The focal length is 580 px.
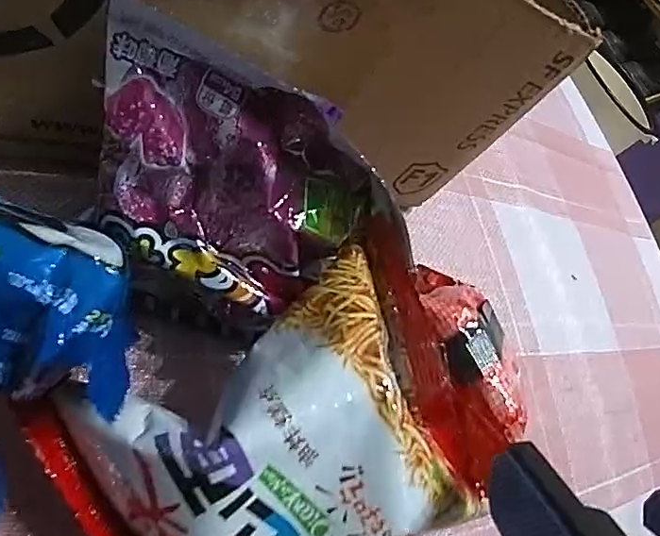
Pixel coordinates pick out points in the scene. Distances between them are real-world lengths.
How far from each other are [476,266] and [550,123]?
0.178m

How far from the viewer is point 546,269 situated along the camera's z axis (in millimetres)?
291

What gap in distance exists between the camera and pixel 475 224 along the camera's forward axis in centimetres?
27.3

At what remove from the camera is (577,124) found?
40.8cm

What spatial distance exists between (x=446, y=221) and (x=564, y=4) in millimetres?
113

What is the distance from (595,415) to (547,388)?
0.131 feet

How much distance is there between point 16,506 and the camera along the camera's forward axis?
0.121m

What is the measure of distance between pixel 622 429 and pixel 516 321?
0.093 meters

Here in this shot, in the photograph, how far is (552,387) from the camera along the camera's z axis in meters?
0.252

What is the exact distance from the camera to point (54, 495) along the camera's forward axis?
0.418ft

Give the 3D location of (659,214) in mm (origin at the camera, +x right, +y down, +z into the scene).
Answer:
(1151, -190, 1787)

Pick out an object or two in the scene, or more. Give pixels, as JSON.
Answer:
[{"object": "purple bag", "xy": [217, 175]}, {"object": "red bag", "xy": [463, 363]}]

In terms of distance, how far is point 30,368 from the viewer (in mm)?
100

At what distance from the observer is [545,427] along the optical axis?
0.776ft

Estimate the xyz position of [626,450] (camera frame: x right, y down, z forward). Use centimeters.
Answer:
(15.8, 9.2, 26.6)
